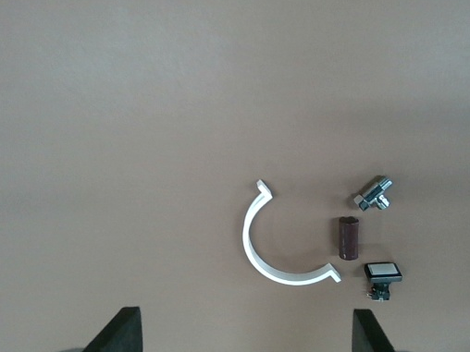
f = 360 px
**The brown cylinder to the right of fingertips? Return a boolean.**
true

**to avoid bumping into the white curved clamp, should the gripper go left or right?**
left

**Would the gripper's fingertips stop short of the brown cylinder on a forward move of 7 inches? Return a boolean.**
true

